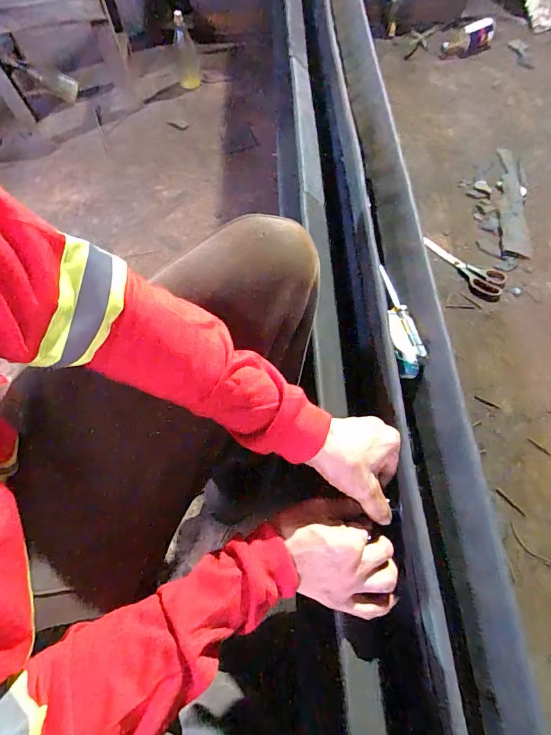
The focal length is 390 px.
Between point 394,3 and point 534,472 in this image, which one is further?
point 394,3

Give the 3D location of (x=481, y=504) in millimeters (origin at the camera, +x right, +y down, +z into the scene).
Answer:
(208, 138, 390)

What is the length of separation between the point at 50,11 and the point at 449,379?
1.27 metres

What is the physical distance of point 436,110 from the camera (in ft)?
4.02

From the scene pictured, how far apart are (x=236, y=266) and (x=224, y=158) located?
92.9 centimetres

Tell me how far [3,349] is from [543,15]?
1833 mm

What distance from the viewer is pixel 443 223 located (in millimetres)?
927

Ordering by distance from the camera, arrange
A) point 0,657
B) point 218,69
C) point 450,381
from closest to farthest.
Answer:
point 0,657 < point 450,381 < point 218,69

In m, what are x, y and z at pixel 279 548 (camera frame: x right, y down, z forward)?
(0.003, 0.152, 0.323)

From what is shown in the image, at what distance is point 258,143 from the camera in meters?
1.14

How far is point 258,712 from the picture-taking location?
47.5 centimetres

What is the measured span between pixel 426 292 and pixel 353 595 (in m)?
0.36

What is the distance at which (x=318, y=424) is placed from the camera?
0.33 metres

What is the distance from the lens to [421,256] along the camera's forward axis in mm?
515

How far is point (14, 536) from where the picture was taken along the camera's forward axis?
0.26 meters

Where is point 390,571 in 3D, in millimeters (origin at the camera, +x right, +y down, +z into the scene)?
(104, 185, 349)

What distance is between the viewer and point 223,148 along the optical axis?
1139 mm

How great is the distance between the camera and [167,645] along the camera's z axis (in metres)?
0.28

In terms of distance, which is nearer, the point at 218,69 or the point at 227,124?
the point at 227,124

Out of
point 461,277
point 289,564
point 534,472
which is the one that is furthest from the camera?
point 461,277

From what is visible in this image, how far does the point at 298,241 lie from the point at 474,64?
1.36 meters

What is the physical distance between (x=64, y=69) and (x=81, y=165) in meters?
0.33

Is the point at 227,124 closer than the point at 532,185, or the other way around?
the point at 532,185
